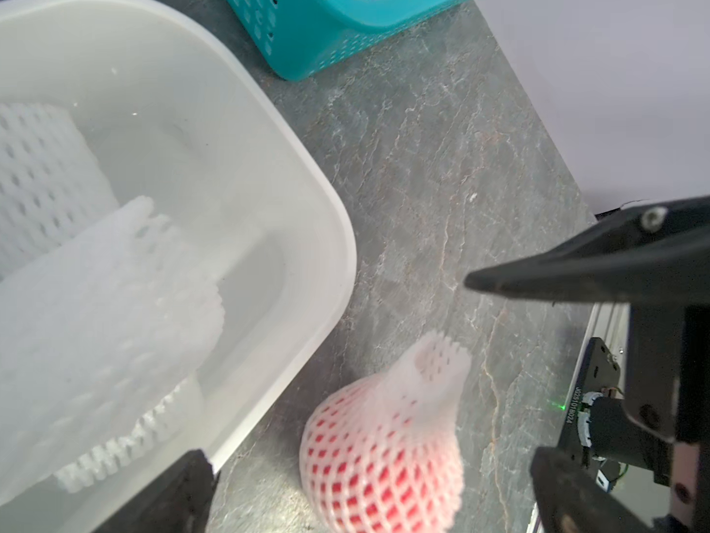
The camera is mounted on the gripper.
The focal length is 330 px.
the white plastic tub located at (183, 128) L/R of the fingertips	left
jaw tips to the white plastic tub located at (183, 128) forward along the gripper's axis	0.147 metres
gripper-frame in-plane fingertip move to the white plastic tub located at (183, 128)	0.106 metres to the left and 0.076 metres up
